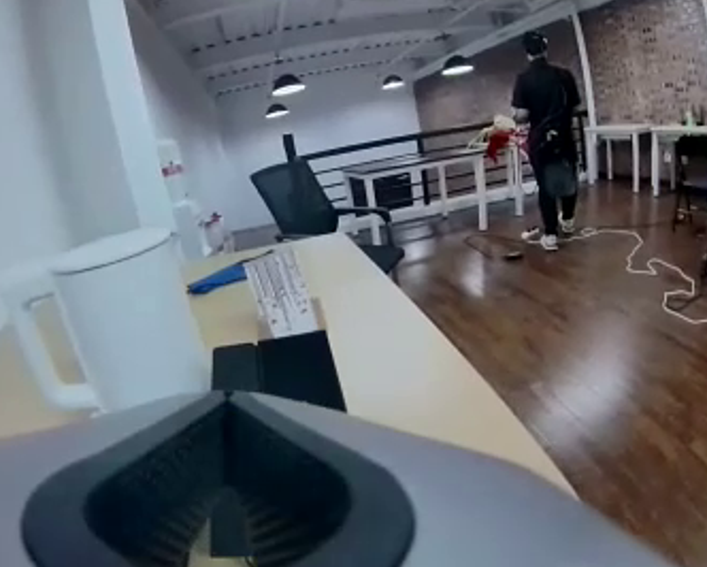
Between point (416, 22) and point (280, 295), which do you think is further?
point (416, 22)

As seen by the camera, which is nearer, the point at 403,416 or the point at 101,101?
the point at 403,416

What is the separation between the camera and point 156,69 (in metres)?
2.130

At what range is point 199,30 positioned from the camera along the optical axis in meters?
3.065

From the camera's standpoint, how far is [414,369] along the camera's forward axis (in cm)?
42.0

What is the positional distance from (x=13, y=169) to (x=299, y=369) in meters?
1.090

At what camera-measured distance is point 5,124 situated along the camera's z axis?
0.516 m

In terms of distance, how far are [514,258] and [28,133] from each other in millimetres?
2987

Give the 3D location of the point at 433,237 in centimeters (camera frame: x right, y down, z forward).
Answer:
(78.2, -42.8, 324.9)

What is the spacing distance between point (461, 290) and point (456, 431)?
77.59 inches

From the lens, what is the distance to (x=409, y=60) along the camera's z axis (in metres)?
4.748

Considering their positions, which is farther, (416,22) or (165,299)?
(416,22)

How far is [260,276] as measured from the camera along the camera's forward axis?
16.95 inches

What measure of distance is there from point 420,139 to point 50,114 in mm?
3733

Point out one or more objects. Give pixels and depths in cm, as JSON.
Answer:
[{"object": "white jug", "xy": [122, 316], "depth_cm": 23.4}, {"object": "telephone", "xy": [275, 365], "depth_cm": 29.7}]

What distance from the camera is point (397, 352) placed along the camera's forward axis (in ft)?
1.490

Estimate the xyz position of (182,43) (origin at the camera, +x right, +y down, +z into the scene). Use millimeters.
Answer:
(-2119, -3317, 3204)

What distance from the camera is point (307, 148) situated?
4.856 metres
